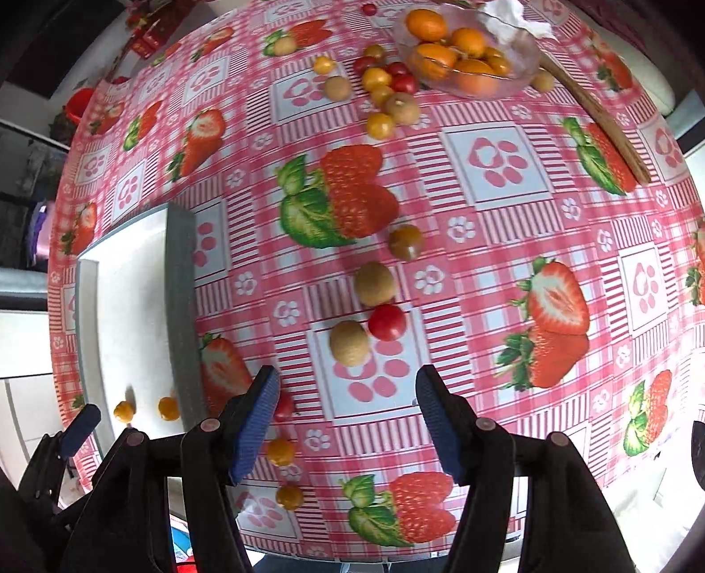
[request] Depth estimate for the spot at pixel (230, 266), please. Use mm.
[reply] Approximately 196 millimeters.
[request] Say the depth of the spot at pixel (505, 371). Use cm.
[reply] It's 15.2 centimeters away.
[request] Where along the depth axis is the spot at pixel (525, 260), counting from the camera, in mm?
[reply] The camera is 156 millimeters from the spot at pixel (525, 260).
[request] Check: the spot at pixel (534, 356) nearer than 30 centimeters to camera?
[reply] Yes
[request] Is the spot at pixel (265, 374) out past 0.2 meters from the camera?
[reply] No
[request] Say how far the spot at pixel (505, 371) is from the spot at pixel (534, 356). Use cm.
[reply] 2.3 centimeters or so.
